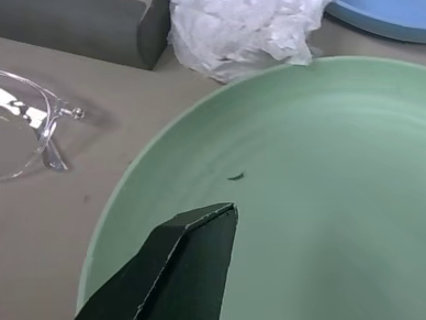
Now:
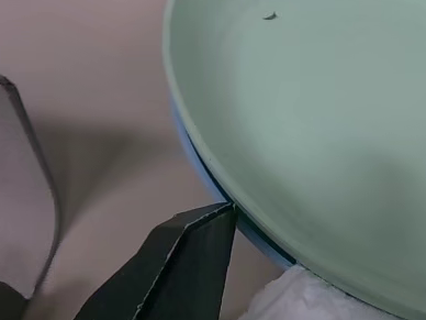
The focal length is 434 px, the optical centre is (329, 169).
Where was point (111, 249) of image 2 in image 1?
out of view
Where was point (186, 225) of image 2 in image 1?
on the gripper
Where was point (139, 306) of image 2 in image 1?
on the gripper
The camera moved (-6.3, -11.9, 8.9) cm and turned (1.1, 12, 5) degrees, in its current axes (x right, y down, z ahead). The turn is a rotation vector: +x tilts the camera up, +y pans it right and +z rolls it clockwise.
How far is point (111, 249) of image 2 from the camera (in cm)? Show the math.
Same point in image 1: out of view, so can't triangulate
Estimated depth ≈ 12.5 cm
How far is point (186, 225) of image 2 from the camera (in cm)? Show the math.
Same point in image 1: it moves with the camera, so can't triangulate
Estimated depth ≈ 7.9 cm
